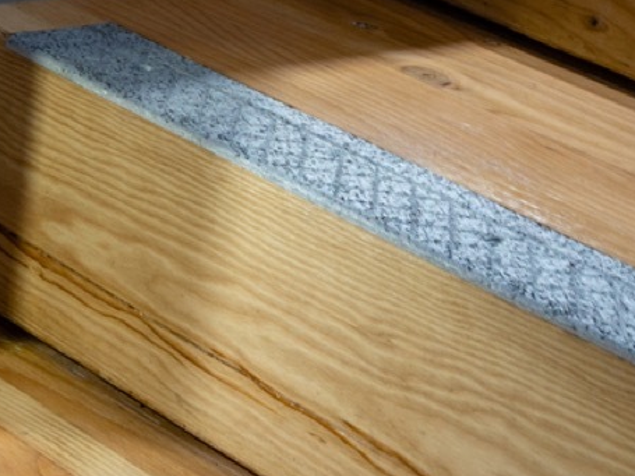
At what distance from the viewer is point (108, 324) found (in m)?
1.05

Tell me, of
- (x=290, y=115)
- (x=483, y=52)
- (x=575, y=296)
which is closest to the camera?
(x=575, y=296)

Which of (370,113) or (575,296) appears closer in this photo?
(575,296)

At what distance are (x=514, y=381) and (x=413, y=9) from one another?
48cm

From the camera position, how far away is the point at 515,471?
850 millimetres

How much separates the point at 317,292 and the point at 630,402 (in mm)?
204

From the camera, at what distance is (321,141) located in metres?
0.97

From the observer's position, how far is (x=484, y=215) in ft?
2.95

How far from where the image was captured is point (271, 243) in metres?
0.94

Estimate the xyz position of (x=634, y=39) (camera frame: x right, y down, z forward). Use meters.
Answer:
(0.22, -0.14, 1.15)

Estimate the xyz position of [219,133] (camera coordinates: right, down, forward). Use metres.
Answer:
(-0.06, -0.06, 0.96)

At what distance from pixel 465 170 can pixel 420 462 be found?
175 millimetres

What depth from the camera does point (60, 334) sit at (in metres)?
1.08

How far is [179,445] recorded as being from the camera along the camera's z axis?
3.29 feet

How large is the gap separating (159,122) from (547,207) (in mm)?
236

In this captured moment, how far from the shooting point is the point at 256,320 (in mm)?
959

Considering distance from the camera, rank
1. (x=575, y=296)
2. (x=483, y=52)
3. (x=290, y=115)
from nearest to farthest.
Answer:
(x=575, y=296) → (x=290, y=115) → (x=483, y=52)

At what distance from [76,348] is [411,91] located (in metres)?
0.27

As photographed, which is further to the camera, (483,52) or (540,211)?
(483,52)

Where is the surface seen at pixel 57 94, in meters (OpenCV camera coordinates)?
(-0.16, -0.09, 1.04)

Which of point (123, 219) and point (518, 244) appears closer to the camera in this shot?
point (518, 244)

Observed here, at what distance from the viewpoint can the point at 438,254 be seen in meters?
0.85

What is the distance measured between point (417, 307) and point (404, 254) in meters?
0.03
